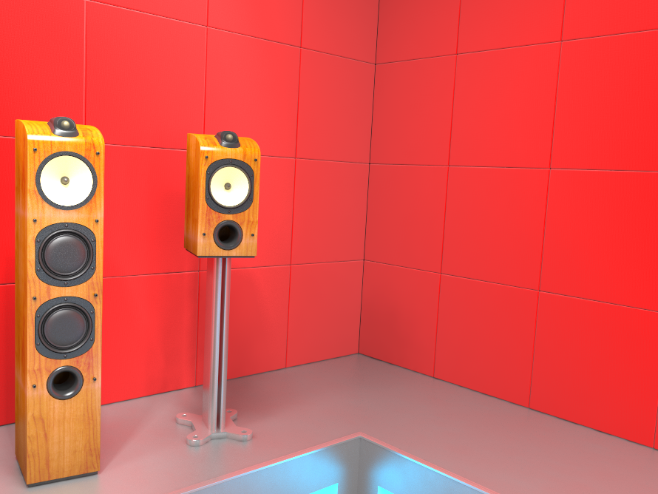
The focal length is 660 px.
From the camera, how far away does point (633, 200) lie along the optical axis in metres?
2.43

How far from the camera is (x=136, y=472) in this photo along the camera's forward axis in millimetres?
1978

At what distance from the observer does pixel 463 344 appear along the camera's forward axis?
299cm

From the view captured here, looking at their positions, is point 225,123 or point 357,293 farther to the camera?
point 357,293

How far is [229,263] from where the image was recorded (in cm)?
223

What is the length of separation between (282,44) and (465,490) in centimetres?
198

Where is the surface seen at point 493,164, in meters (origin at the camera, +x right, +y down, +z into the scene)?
(0.71, -0.36, 2.85)

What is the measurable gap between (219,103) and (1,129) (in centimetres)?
88

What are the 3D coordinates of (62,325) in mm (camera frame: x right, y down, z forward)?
(-751, 220, 1835)

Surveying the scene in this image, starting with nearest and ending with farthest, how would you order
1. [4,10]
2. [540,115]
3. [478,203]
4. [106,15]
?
[4,10] → [106,15] → [540,115] → [478,203]

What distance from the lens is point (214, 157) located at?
6.96 ft

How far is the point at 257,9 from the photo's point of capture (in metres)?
2.80

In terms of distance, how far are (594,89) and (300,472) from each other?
178cm

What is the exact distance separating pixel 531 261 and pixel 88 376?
1.78 m

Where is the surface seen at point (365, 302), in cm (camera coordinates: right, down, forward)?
(19, 29, 343)

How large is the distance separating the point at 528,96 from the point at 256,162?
1240 mm

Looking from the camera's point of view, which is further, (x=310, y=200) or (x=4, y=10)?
(x=310, y=200)

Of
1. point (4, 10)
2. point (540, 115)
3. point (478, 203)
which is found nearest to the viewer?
point (4, 10)

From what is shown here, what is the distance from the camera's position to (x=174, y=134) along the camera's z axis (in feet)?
8.52

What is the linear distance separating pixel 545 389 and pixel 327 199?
131 centimetres

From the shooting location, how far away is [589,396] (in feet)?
8.43

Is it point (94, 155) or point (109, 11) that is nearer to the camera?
point (94, 155)

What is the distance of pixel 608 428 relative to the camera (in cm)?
252
